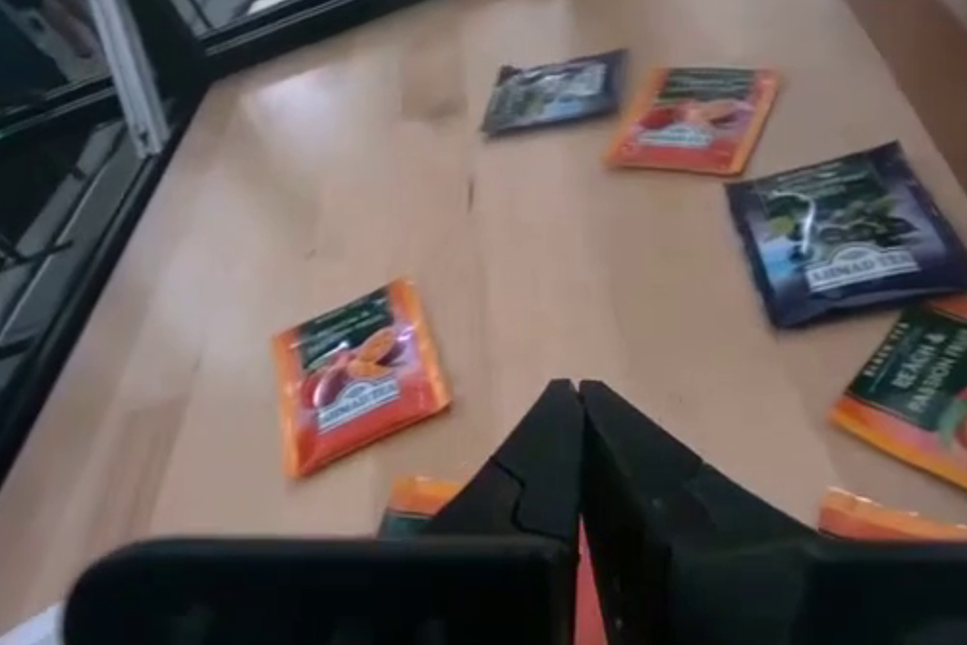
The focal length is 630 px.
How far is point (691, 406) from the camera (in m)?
0.20
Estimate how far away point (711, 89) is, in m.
0.30
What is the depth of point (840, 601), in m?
0.04
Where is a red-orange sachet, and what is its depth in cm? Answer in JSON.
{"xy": [359, 379], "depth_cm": 24.4}
